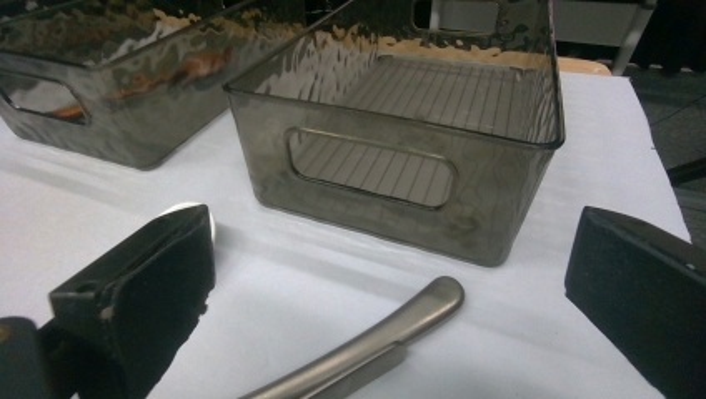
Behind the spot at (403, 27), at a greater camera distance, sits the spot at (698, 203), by 694 millimeters.
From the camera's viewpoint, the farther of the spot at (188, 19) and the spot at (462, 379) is the spot at (188, 19).
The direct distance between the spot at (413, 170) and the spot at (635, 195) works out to 137 millimeters.
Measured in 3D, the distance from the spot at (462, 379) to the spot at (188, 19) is 474 millimeters.
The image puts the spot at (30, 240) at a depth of 211 millimeters.
